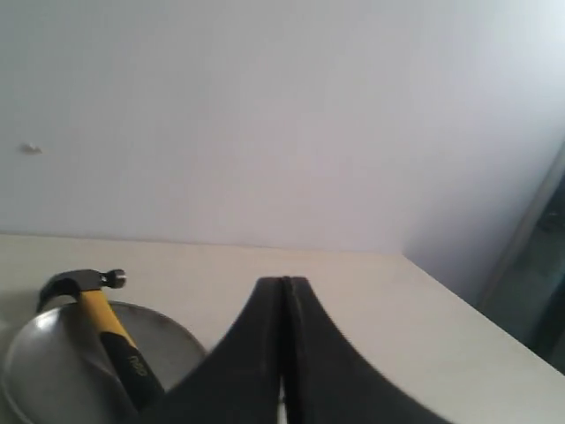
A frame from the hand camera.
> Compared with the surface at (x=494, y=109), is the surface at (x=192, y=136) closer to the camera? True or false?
True.
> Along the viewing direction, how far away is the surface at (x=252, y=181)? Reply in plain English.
About 29.8 in from the camera.
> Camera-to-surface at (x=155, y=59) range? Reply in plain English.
Somewhere near 22.5 in.
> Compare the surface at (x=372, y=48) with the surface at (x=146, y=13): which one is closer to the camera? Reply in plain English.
The surface at (x=146, y=13), I think.
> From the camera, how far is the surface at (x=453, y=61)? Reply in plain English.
The camera is 34.2 in from the surface at (x=453, y=61).
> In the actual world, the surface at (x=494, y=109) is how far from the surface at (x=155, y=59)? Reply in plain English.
It comes to 31.7 in.
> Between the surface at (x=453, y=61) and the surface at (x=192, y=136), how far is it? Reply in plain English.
The distance is about 21.7 in.
